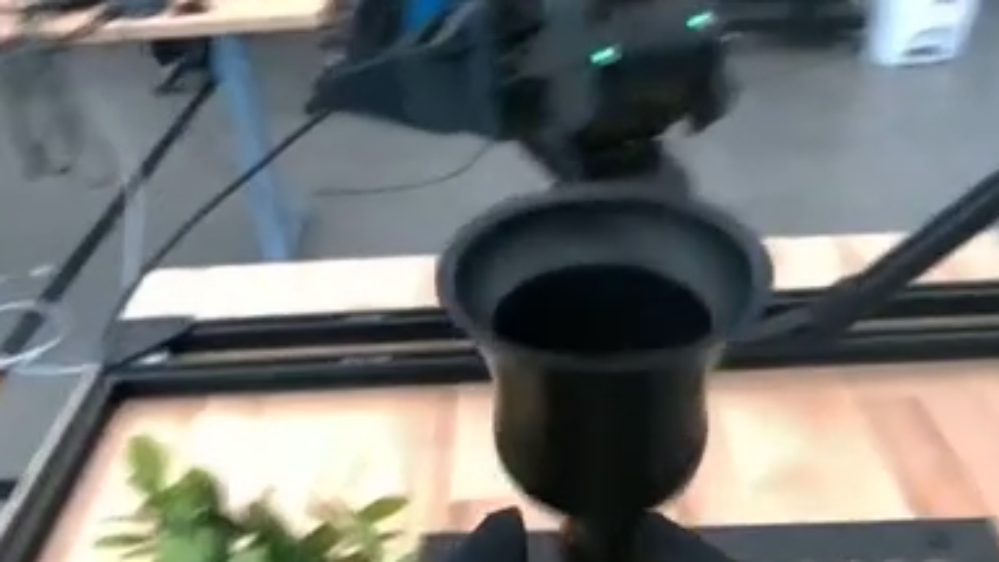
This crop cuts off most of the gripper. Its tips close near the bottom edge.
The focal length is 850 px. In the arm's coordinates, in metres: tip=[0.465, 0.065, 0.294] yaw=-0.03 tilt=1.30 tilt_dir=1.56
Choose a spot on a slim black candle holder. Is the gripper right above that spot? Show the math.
Slim black candle holder: pixel (604, 378)
Where the gripper would land: (581, 555)
Offset right in the picture: about 0.002 m
Offset up in the picture: about -0.005 m (measured parallel to the ground, though from here the point appears above the landing spot)
Picture right, in the arm's axes = (cos(yaw), sin(yaw)) = (cos(-0.03), sin(-0.03)) = (1.000, -0.030)
Picture up, in the arm's axes = (-sin(yaw), cos(yaw)) = (0.030, 1.000)
Move = offset right * picture right + offset up * picture up = 0.002 * (1.000, -0.030) + (-0.005) * (0.030, 1.000) = (0.002, -0.005) m
Target = tip + move = (0.465, 0.065) + (0.002, -0.005) = (0.467, 0.060) m
Distance to move = sqrt(0.002^2 + (-0.005)^2) = 0.005 m
Lined up (within 0.02 m)? 0.005 < 0.02, so yes
